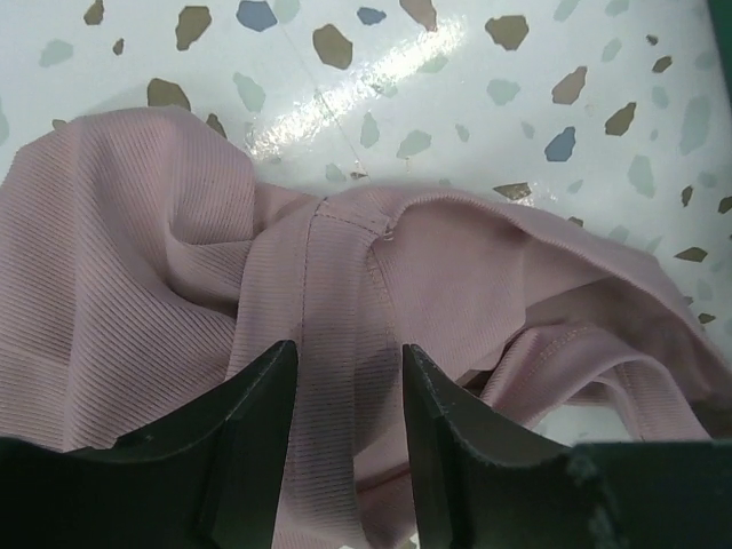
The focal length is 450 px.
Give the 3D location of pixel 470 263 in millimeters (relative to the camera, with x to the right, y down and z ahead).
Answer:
(40, -6, 182)

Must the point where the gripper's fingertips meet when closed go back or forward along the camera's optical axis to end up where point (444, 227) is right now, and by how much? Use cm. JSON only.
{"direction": "forward", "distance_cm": 2.9}

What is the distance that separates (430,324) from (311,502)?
0.08 metres

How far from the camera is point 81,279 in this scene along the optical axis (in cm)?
14.0

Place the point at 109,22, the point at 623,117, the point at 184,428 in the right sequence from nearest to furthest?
the point at 184,428
the point at 109,22
the point at 623,117

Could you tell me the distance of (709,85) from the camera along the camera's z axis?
211 mm

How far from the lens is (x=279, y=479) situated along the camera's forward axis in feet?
0.39

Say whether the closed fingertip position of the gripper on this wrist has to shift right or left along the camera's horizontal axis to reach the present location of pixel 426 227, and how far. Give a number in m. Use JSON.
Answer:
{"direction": "right", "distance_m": 0.029}

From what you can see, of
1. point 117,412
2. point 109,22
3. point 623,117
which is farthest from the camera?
point 623,117

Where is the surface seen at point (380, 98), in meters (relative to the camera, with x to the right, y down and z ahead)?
(0.003, -0.077, 0.191)

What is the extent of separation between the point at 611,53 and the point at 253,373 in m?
0.21

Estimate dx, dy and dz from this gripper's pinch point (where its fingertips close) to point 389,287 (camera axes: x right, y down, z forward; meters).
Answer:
(0.014, -0.021, 0.018)

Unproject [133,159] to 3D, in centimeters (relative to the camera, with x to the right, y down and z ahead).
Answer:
(-8.3, -4.1, 15.4)

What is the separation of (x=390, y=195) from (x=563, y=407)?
0.15m

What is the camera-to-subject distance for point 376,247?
0.538 feet

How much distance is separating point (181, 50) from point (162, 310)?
0.11 m

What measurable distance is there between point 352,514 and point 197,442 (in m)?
0.09

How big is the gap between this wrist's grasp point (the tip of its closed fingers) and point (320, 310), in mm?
17

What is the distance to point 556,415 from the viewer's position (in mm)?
233

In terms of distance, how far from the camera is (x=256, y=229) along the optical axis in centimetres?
18.0

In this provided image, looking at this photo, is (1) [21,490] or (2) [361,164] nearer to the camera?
(1) [21,490]

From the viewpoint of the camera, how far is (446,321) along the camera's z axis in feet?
0.58

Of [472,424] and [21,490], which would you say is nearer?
[21,490]

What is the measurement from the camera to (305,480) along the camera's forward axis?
14.0cm

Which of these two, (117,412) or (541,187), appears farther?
(541,187)

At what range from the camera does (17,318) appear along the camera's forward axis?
147 mm
